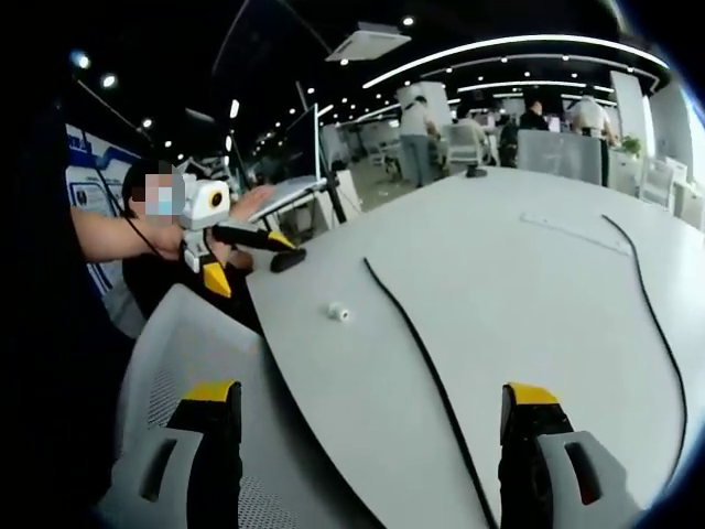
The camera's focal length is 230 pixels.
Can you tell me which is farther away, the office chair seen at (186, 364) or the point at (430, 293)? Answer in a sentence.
The point at (430, 293) is more distant.
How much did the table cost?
Can't tell from the photo.
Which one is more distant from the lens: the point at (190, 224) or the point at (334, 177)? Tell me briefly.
The point at (334, 177).
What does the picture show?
Gripper jaws with yellow tips reach toward a pale table with dark cables, while a person on the left holds a similar device and others stand or sit in the office behind.
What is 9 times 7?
63
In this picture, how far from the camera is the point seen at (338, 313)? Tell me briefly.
34.9 centimeters.
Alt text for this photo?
A wide-angle view of a pale table with dark cables and a small white object on it, in a busy office.
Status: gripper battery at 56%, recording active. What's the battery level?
56%
